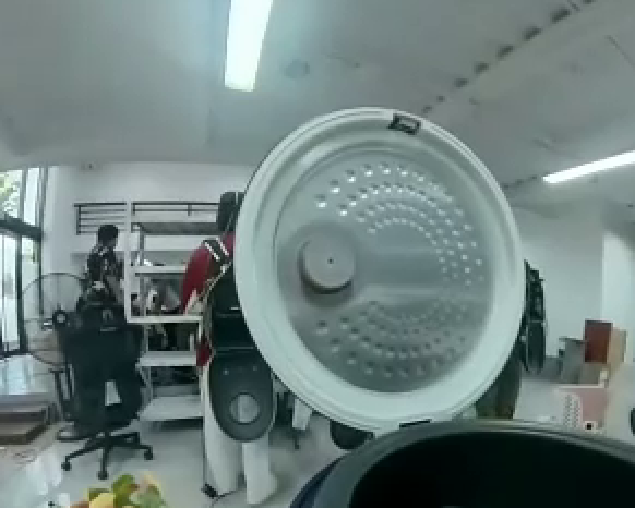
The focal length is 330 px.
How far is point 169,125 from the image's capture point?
3194 mm

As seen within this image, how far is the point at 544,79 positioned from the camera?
2.219 m

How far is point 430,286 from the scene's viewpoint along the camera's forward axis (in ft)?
0.910

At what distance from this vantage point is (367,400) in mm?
232

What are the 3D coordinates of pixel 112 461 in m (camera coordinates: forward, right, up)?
(1.905, -1.563, -1.378)

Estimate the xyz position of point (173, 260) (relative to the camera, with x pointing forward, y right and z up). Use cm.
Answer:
(337.5, -147.4, -2.0)

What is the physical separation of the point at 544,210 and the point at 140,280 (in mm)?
5644

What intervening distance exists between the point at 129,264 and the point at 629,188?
6.033 meters

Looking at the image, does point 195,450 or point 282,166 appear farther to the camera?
point 195,450

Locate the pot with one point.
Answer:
(542, 465)

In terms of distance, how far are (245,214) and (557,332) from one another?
18.938 ft

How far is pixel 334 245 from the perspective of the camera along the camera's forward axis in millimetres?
250

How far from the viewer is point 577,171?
111.93 inches

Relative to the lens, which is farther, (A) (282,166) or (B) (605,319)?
(B) (605,319)

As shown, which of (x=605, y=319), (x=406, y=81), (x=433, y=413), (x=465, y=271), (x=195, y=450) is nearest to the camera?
(x=433, y=413)

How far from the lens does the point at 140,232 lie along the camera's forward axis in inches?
122.37

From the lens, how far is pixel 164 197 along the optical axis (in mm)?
5794

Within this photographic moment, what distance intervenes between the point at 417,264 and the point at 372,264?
0.044m
